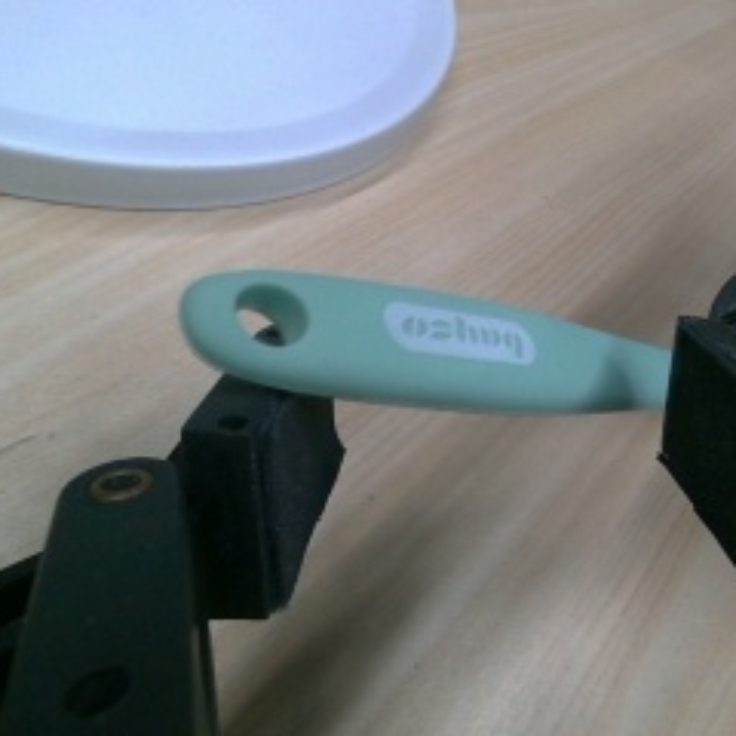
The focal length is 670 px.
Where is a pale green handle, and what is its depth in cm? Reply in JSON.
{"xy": [384, 345], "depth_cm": 7.8}
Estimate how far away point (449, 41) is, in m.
0.20
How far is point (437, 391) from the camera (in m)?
0.09
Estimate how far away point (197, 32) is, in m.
0.16
